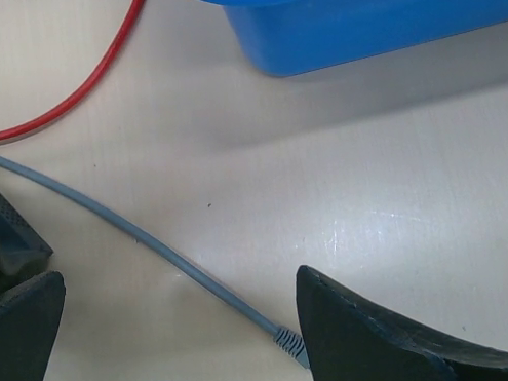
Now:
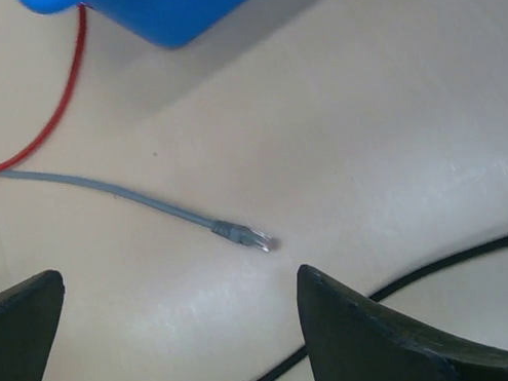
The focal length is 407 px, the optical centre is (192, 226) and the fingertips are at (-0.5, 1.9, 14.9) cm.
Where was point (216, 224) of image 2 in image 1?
[282, 332]
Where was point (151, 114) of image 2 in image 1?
[218, 149]
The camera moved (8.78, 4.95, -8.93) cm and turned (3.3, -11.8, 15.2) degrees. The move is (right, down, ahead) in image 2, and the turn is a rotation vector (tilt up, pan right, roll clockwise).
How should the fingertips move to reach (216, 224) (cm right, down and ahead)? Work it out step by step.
In image 1: (282, 332)
Lens distortion: small
Without the rotation = (282, 332) rotated by (-3.3, 11.8, -15.2) degrees = (408, 325)
Disparity in x = 408 − 216 = 192 px
Pixels from centre = 408 − 192 = 216 px
Depth = (focal length × move right − pixels from centre × move ahead) / disparity = (407 × 8.78 − 216 × (-8.93)) / 192 = (3573.46 − (-1928.88)) / 192 = 5502.34 / 192 = 28.7 cm
Right of the camera = (x − centre x) × depth / focal length = (216 − 192) × 28.7 / 407 = 1.7 cm
Down from the camera = (y − centre y) × depth / focal length = (224 − 226) × 28.7 / 407 = -0.1 cm
Offset = (right, down, depth) − fingertips = (1.7, -0.1, 28.7) − (-0.5, 1.9, 14.9) = (2.2, -2.0, 13.8) cm
Is that point where the fingertips would close? no
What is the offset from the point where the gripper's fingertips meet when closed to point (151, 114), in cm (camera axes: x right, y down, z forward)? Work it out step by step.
In image 1: (218, 149)
Lens distortion: small
Without the rotation = (218, 149) rotated by (-3.3, 11.8, -15.2) degrees = (284, 156)
Disparity in x = 284 − 151 = 133 px
Pixels from centre = 284 − 192 = 92 px
Depth = (focal length × move right − pixels from centre × move ahead) / disparity = (407 × 8.78 − 92 × (-8.93)) / 133 = (3573.46 − (-821.56)) / 133 = 4395.02 / 133 = 33.0 cm
Right of the camera = (x − centre x) × depth / focal length = (151 − 192) × 33.0 / 407 = -3.3 cm
Down from the camera = (y − centre y) × depth / focal length = (114 − 226) × 33.0 / 407 = -9.1 cm
Offset = (right, down, depth) − fingertips = (-3.3, -9.1, 33.0) − (-0.5, 1.9, 14.9) = (-2.8, -11.0, 18.1) cm
Is that point where the fingertips would close? no
